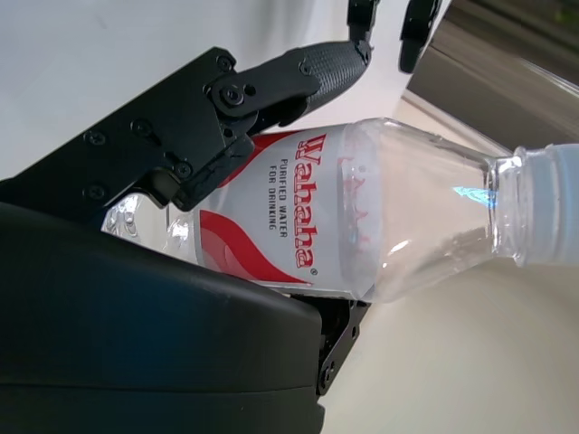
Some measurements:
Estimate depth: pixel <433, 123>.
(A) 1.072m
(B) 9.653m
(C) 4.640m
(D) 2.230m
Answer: A
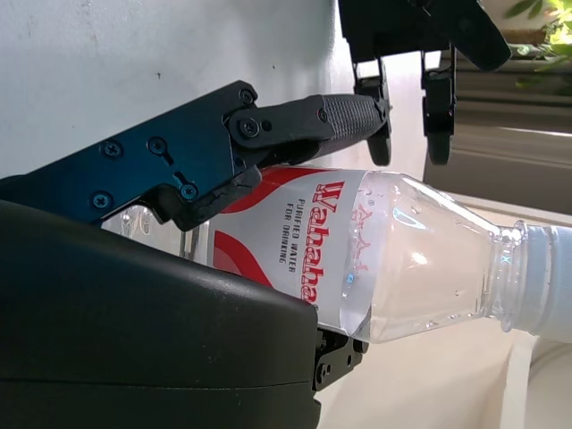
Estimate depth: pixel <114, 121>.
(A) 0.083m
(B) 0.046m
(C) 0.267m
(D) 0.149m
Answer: D
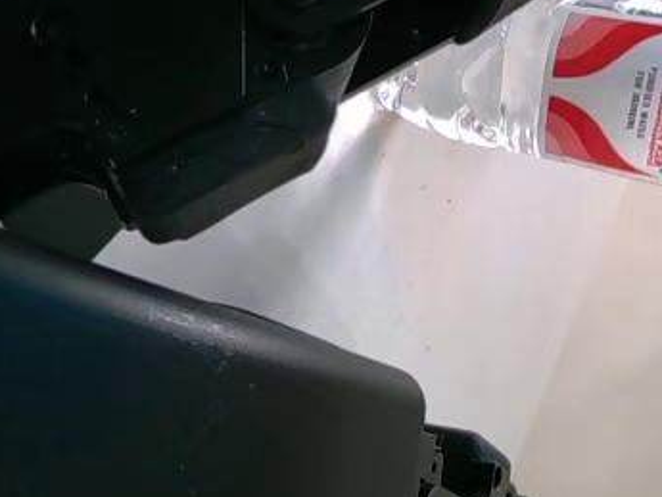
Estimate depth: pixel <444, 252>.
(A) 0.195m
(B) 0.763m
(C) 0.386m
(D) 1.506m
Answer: C
